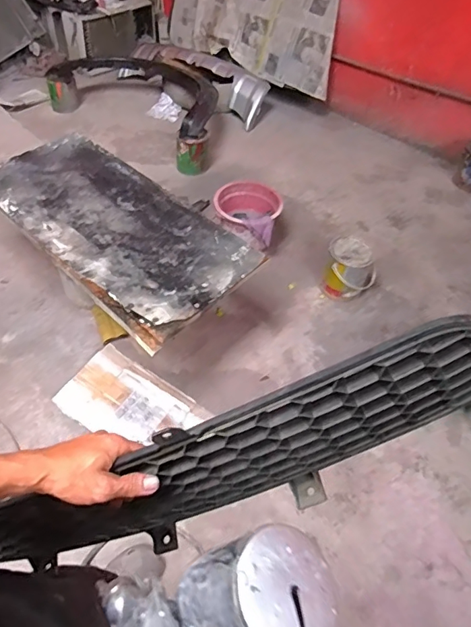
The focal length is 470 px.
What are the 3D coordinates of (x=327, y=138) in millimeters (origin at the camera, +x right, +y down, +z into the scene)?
(493, -941, 2489)

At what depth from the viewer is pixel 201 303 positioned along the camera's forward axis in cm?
131.2

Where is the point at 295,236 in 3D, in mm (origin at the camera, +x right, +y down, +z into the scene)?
(256, -339, 2051)

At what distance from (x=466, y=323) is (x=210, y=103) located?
6.811 feet

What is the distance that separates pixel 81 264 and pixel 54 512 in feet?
2.892

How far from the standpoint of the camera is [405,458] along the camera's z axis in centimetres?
149.9

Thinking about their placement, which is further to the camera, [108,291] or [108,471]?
[108,291]

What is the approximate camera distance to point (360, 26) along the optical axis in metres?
2.371

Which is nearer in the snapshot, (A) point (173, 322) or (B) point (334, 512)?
(A) point (173, 322)

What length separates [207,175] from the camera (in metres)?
2.196

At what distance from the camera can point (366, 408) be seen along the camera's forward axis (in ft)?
1.648

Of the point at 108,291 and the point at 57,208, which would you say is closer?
the point at 108,291

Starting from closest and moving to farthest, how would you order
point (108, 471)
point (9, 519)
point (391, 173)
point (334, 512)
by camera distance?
1. point (108, 471)
2. point (9, 519)
3. point (334, 512)
4. point (391, 173)

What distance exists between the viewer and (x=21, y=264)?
1.797m

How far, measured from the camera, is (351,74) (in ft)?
8.148

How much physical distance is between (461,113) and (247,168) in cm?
104.1

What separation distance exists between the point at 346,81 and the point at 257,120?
0.516 m

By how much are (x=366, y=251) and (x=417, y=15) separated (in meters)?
1.364

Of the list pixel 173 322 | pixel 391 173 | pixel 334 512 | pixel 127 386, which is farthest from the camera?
pixel 391 173

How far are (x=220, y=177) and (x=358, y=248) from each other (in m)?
0.772

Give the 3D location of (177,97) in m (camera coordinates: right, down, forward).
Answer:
(-0.333, -1.251, 2.586)

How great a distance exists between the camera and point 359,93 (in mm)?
2493

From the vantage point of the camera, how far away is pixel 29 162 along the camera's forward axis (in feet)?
5.256
